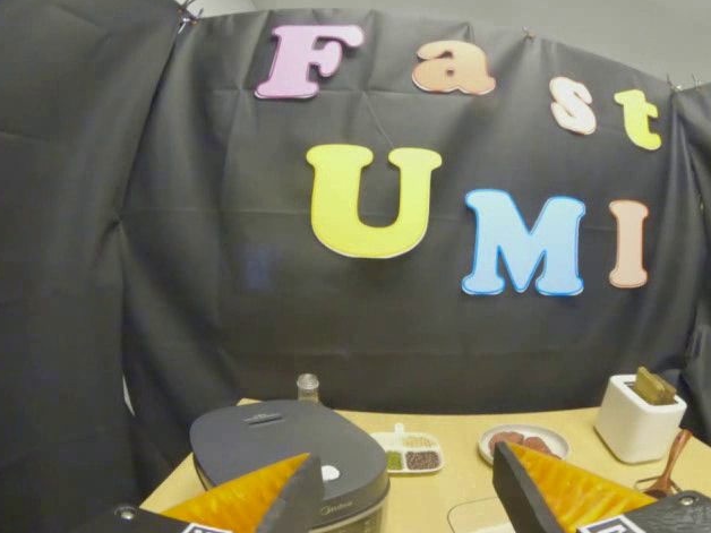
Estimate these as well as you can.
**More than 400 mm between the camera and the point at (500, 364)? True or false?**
true

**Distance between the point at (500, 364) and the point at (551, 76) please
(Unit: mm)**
1056 mm

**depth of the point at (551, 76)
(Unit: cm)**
89.9 cm

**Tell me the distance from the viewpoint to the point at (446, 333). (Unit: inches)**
36.9 in

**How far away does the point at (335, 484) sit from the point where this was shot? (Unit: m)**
0.335 m

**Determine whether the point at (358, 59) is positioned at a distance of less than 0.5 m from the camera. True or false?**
false

